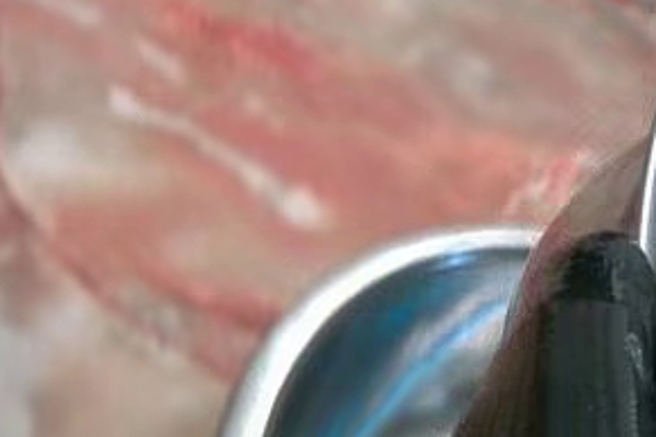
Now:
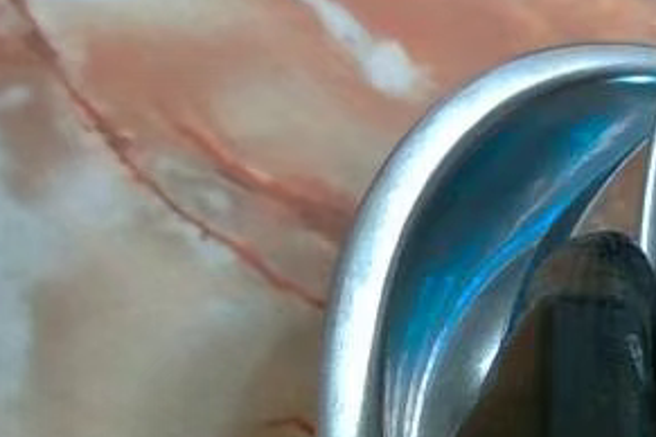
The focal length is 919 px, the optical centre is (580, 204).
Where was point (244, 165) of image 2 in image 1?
[189, 290]
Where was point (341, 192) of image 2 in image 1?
[269, 306]
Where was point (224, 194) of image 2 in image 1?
[175, 312]
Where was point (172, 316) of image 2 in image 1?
[142, 404]
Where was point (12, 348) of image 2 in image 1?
[19, 434]
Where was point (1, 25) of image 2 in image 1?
out of view
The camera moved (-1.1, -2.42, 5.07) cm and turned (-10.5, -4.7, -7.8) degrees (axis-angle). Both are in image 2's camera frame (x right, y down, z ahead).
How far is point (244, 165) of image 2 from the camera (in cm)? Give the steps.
In image 1: (189, 290)
Lens distortion: small
Corrected for the turn = (189, 290) rotated by (10.5, 4.7, 7.8) degrees = (277, 74)
Shift in y = 74 - 165 = -91 px
Pixels from centre = 74 - 204 = -130 px
Depth = (focal length * move down - pixels from centre * move ahead) / shift = (919 * (-2.42) - (-130) * 5.07) / (-91) = (-2223.98 - (-659.1)) / (-91) = -1564.88 / (-91) = 17.2 cm
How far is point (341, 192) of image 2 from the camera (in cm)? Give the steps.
In image 1: (269, 306)
Lens distortion: small
Corrected for the turn = (269, 306) rotated by (10.5, 4.7, 7.8) degrees = (351, 100)
Shift in y = 100 - 192 = -92 px
Pixels from centre = 100 - 204 = -104 px
Depth = (focal length * move down - pixels from centre * move ahead) / shift = (919 * (-2.42) - (-104) * 5.07) / (-92) = (-2223.98 - (-527.28)) / (-92) = -1696.7 / (-92) = 18.4 cm
